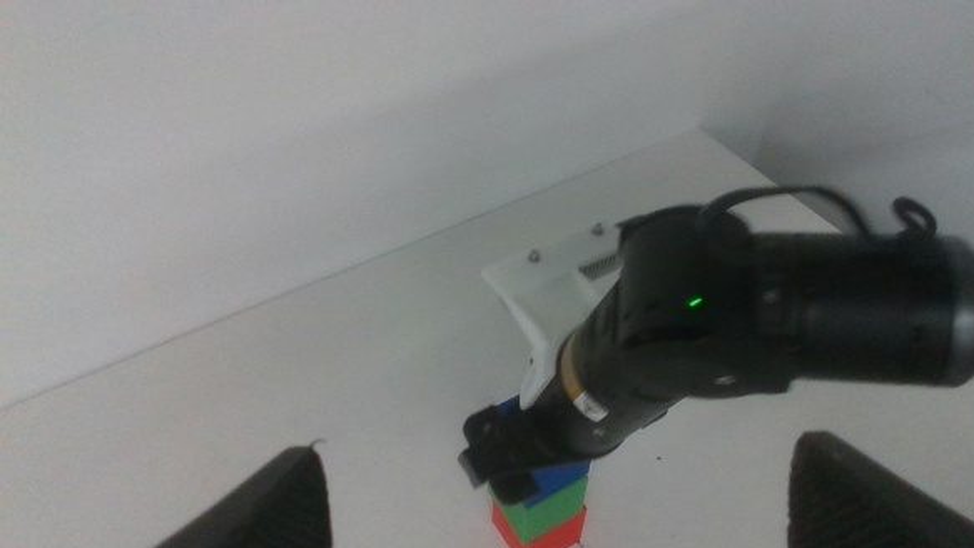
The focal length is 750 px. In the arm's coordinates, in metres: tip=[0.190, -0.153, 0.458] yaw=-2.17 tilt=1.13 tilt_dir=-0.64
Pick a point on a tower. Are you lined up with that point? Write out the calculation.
Tower: at (542, 513)
Going straight down, the gripper lands: below the picture
Offset right in the picture ≈ 0.020 m
Offset up in the picture ≈ 0.180 m
Picture right, in the arm's axes = (cos(yaw), sin(yaw)) = (cos(-2.17), sin(-2.17)) = (-0.564, -0.826)
Picture up, in the arm's axes = (-sin(yaw), cos(yaw)) = (0.826, -0.564)
Move = offset right * picture right + offset up * picture up = 0.020 * (-0.564, -0.826) + 0.180 * (0.826, -0.564) = (0.137, -0.118) m
Goal = tip + move = (0.190, -0.153) + (0.137, -0.118) = (0.327, -0.271) m
Length of the move = sqrt(0.137^2 + (-0.118)^2) = 0.181 m
Lined up (within 0.02 m)? 0.181 >= 0.02, so no
